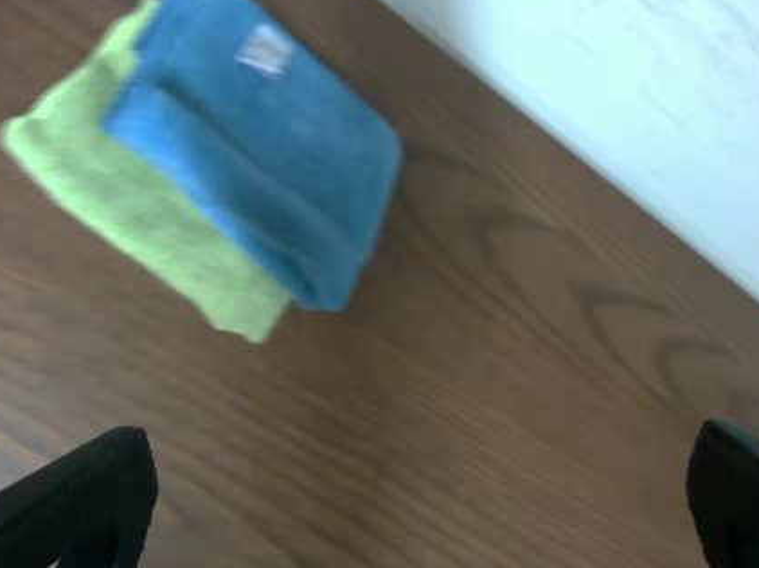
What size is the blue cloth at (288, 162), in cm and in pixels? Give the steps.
Physical span ≈ 15.5 cm
Edges: (143, 33), (375, 240)
Apparent span = √((375 - 143)² + (240 - 33)²) = 311 px
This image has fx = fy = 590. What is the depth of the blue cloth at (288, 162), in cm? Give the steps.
Distance = focal length · physical span / apparent span = 590 · 15.5 / 311 = 29.4 cm
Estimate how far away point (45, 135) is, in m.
0.275
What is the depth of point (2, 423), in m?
0.282
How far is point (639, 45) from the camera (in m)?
0.402
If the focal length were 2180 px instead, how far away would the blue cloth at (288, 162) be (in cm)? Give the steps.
Distance = focal length · physical span / apparent span = 2180 · 15.5 / 311 = 108.6 cm
